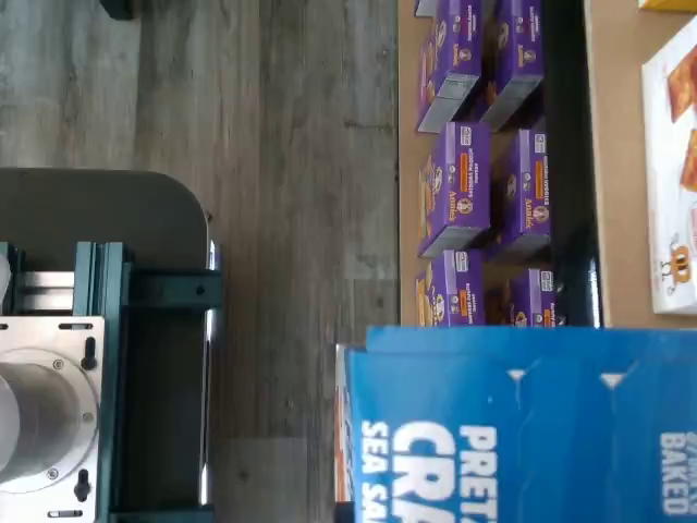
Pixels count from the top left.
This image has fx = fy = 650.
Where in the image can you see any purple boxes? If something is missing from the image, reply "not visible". <479, 185>
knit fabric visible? no
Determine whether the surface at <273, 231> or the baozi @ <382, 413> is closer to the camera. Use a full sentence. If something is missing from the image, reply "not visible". not visible
